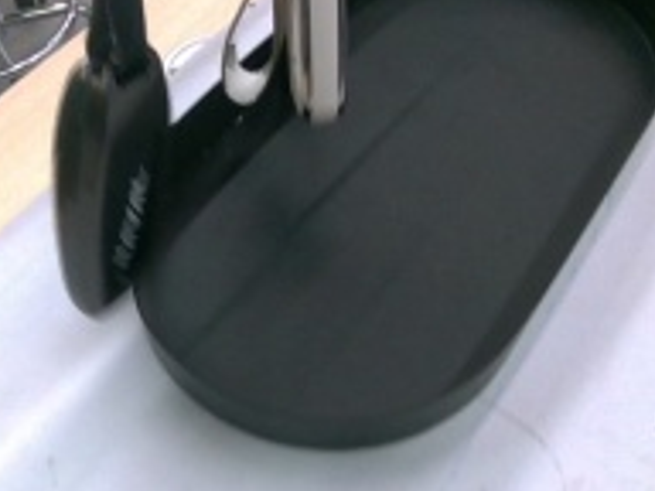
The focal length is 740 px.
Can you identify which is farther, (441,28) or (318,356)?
(441,28)

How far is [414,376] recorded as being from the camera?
271 mm

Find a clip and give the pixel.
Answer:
[315, 11]

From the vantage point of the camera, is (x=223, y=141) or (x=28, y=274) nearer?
(x=28, y=274)

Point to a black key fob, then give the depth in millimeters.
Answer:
(110, 185), 237 millimeters

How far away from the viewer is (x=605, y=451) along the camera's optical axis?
10.20 inches

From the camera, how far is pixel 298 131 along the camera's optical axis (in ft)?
1.102

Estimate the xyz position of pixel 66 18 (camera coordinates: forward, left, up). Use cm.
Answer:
(115.7, 42.2, 36.7)

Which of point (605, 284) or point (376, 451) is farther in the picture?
point (605, 284)

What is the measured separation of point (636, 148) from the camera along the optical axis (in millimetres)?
332

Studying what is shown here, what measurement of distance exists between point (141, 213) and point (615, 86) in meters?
0.229

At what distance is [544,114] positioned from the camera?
0.346m

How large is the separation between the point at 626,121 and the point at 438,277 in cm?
12.2

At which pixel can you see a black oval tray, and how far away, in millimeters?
(465, 185), 321 millimeters

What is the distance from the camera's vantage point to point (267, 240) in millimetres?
302

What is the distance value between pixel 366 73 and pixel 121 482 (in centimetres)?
21.8

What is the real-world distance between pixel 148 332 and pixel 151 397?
26mm

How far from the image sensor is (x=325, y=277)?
11.54 inches

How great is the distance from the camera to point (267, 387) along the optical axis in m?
0.266

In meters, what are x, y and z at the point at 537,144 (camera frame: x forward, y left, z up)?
(0.336, -0.090, 0.044)
